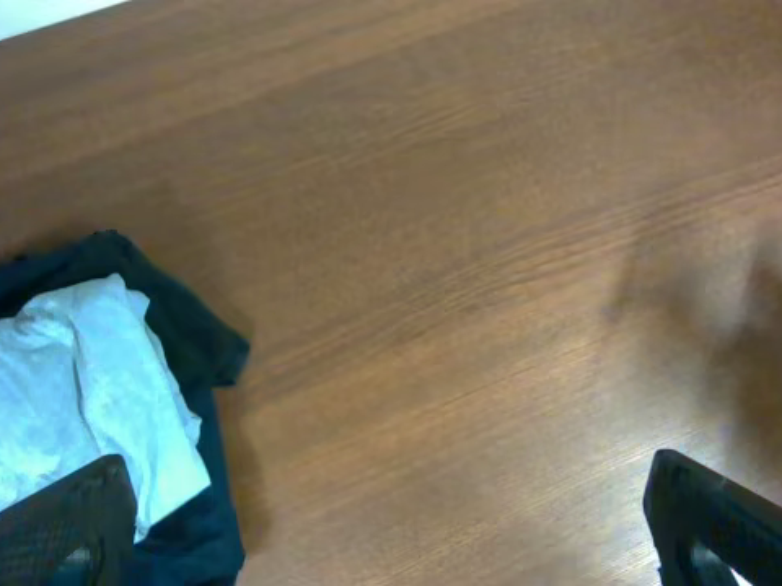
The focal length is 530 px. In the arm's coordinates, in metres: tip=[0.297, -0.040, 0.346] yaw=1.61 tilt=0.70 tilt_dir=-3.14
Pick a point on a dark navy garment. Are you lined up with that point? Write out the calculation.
Dark navy garment: pixel (191, 552)
Where the gripper would land, going straight down: (380, 436)
Offset right in the image: about -0.132 m
Offset up in the image: about -0.079 m
Image right, in the arm's axes = (cos(yaw), sin(yaw)) = (cos(1.61), sin(1.61)) = (-0.039, 0.999)
Image up, in the arm's axes = (-sin(yaw), cos(yaw)) = (-0.999, -0.039)
Move = offset right * image right + offset up * image up = -0.132 * (-0.039, 0.999) + (-0.079) * (-0.999, -0.039) = (0.084, -0.129) m
Goal = tip + move = (0.297, -0.040) + (0.084, -0.129) = (0.381, -0.169) m
Distance to move = sqrt(0.084^2 + (-0.129)^2) = 0.154 m
Lined up (within 0.02 m)? 0.154 >= 0.02, so no
